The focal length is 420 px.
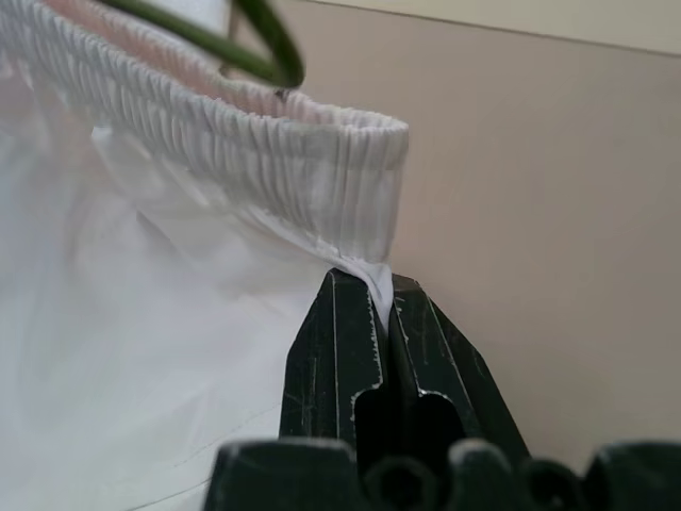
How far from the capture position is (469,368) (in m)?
0.063

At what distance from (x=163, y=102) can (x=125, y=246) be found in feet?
0.343

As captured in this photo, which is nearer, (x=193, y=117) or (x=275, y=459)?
(x=275, y=459)

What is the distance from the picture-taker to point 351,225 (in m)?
0.079

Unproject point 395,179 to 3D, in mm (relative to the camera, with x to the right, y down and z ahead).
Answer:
(11, -14, 77)

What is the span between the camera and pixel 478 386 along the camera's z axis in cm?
6.1

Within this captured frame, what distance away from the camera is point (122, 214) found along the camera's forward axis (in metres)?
0.181

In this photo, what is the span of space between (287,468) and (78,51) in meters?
0.118

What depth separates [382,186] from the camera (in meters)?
0.077

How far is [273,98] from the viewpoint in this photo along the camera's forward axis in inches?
3.36

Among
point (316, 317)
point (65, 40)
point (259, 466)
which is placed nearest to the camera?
point (259, 466)

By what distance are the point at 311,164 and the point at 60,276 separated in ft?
0.545

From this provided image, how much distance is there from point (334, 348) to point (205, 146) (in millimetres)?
55

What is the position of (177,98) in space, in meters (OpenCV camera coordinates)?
(-0.035, -0.034, 0.091)

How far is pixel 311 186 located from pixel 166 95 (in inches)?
1.64

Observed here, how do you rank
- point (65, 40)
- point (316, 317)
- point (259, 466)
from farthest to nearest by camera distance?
point (65, 40) → point (316, 317) → point (259, 466)

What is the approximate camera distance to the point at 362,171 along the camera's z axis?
0.248ft

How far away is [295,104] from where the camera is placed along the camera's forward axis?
81mm

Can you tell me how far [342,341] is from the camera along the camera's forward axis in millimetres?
64

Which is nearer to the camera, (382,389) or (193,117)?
(382,389)

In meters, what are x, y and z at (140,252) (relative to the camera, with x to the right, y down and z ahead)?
(-0.081, -0.001, 0.175)

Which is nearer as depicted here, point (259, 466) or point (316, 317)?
point (259, 466)

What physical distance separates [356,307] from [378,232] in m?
0.016
